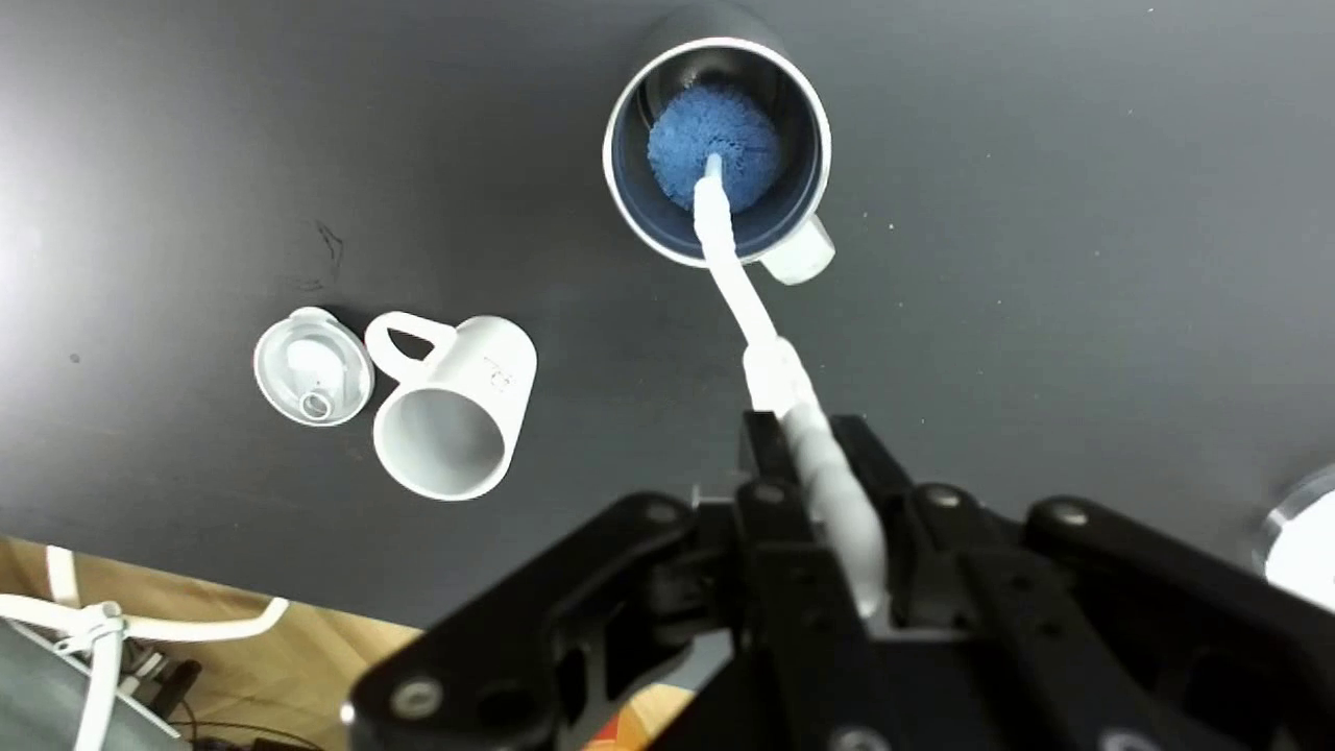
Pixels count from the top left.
What distance separates the bench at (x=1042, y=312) from the camera?
0.551 m
Let's figure out how wide the white mug is.
0.088 m
what is distance between the white mug at (x=503, y=390) and the bench
0.384 m
